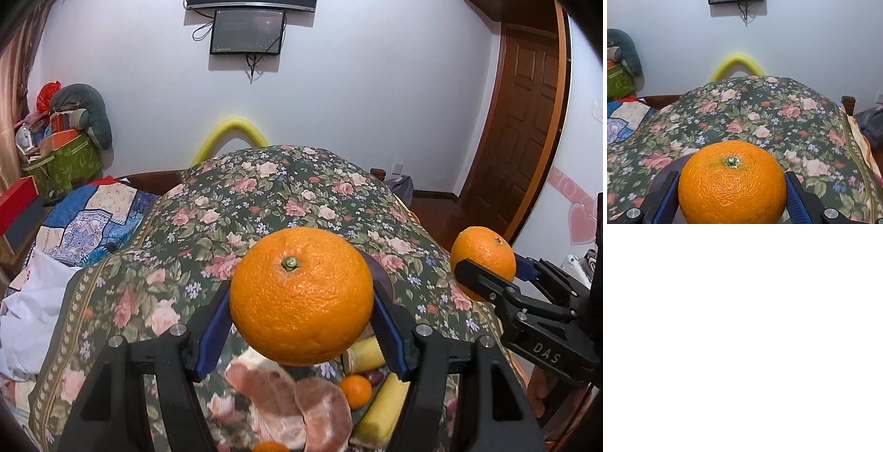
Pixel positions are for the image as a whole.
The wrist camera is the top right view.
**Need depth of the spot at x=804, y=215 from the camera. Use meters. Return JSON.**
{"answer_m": 0.072}

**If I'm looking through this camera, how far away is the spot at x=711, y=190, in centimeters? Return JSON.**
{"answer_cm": 8.6}

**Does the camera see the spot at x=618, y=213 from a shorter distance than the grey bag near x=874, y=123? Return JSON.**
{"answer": true}

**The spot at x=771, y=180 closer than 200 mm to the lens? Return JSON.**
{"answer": true}

